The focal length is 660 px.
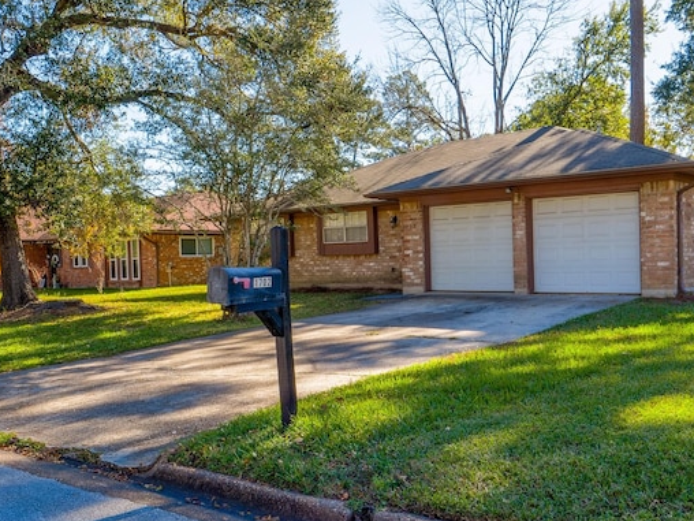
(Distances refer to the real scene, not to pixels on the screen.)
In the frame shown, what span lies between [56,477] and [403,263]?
1273 centimetres

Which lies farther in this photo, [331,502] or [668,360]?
[668,360]

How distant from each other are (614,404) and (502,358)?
7.60 feet

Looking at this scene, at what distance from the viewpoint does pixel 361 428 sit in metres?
4.90

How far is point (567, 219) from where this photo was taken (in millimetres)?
14133

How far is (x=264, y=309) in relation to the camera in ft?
15.3

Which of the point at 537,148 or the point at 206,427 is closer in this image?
the point at 206,427

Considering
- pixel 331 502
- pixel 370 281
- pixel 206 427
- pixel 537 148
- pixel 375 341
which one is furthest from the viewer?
pixel 370 281

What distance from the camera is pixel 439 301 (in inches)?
582

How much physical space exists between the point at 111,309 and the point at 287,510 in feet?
48.4

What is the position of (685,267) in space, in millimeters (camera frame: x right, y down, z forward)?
(6880, 136, 13053)

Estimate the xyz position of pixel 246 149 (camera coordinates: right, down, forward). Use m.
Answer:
(-1.90, -2.11, 12.70)

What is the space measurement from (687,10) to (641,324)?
1545cm

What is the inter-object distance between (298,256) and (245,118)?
8883 millimetres

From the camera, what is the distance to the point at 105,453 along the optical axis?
5211 mm

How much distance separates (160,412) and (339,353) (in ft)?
10.5

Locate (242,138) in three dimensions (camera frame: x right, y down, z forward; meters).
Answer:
(-1.97, -2.30, 12.64)

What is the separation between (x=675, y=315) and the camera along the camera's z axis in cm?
1027

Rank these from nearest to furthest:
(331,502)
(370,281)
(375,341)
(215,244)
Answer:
1. (331,502)
2. (375,341)
3. (370,281)
4. (215,244)

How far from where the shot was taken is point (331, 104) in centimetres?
1374

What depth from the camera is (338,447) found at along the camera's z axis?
14.9 ft

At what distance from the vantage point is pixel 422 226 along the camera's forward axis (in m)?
16.4

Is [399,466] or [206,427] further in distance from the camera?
[206,427]
